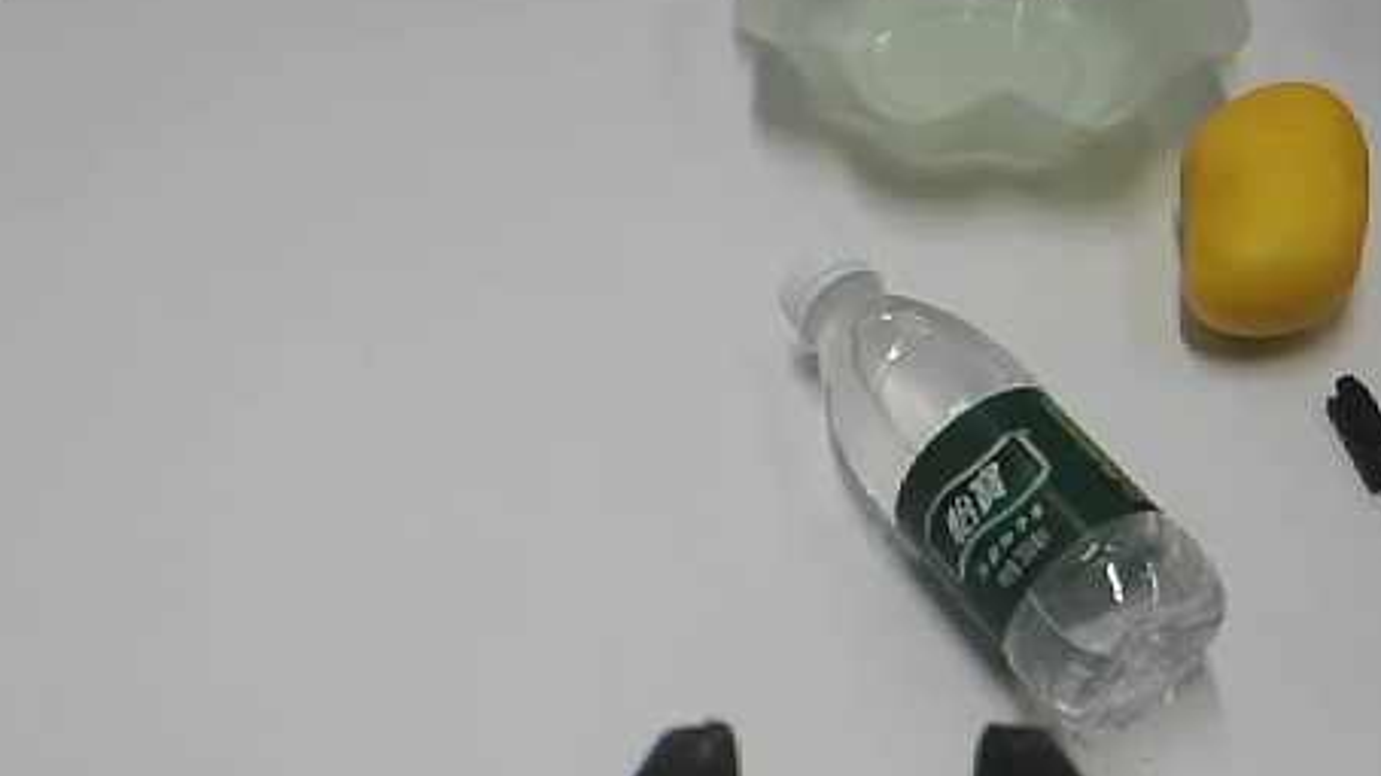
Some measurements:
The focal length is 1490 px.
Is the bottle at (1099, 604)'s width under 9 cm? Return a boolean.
True

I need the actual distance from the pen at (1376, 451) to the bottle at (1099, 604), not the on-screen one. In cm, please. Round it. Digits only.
14

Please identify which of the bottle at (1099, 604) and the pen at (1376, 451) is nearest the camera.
bottle

